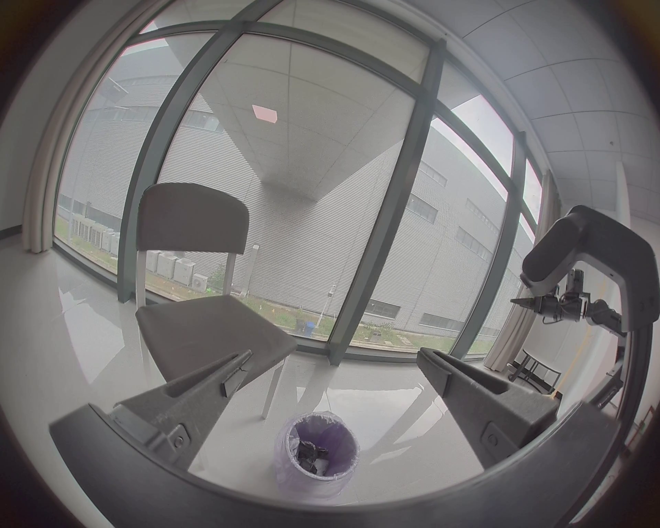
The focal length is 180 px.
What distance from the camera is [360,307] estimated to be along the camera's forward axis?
999mm
